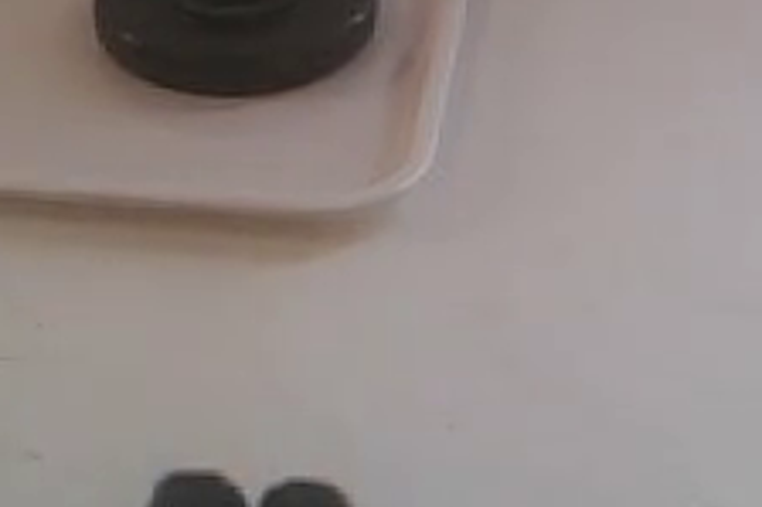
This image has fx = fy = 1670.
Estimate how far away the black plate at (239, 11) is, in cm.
54.3
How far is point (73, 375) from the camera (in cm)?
41.6
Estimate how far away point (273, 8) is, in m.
0.537
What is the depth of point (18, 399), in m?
0.410
